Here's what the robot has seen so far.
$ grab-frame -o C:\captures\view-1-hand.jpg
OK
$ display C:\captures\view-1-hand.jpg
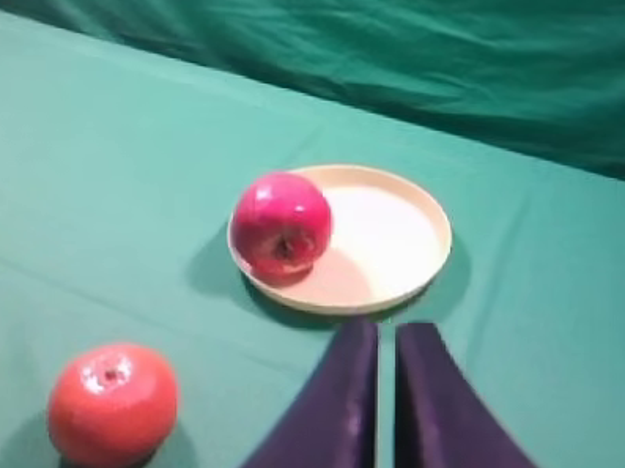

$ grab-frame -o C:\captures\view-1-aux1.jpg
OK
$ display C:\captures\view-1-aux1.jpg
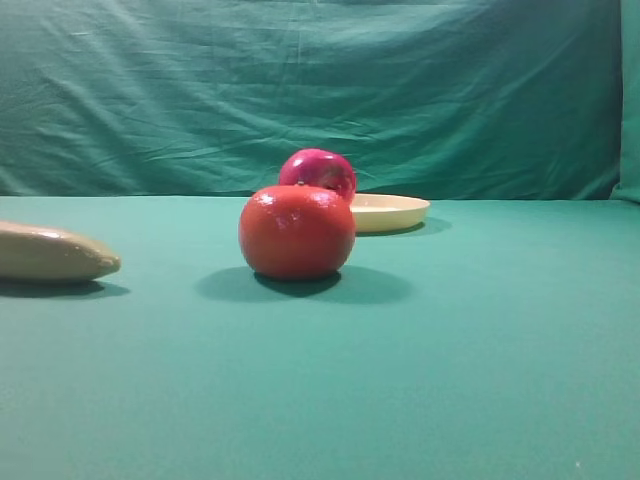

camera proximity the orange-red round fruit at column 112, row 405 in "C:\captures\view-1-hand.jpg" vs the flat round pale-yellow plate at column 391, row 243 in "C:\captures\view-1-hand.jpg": the orange-red round fruit
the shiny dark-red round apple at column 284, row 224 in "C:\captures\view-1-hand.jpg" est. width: 6.0 cm
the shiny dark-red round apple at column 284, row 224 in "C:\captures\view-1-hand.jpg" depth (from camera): 56.9 cm
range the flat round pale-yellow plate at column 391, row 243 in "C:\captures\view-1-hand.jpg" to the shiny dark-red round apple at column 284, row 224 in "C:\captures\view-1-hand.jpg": 9.9 cm
